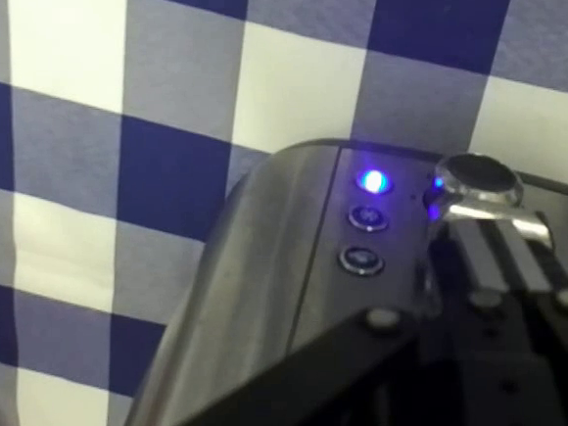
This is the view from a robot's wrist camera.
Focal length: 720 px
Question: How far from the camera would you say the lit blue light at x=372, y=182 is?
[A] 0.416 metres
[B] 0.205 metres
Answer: B

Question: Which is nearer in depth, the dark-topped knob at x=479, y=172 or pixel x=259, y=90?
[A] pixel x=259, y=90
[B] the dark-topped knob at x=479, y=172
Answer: B

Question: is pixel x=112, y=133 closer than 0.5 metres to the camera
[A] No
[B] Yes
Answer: B

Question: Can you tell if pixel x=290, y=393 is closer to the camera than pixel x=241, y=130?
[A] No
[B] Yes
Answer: B

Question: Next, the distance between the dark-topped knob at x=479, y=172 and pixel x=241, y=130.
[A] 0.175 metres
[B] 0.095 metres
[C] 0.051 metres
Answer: B

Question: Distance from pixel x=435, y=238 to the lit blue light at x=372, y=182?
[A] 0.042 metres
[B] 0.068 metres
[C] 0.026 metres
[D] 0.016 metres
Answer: A

